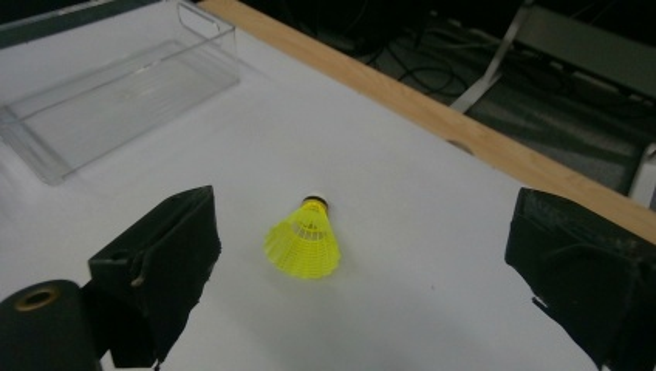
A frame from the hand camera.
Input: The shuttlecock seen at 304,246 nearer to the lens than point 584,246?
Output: no
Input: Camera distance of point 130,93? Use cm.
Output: 42.0 centimetres
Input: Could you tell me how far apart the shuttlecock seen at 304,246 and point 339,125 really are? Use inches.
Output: 7.1 inches
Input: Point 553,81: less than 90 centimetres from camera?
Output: no
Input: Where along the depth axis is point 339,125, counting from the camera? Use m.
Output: 0.421 metres
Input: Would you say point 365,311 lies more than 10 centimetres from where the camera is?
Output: yes
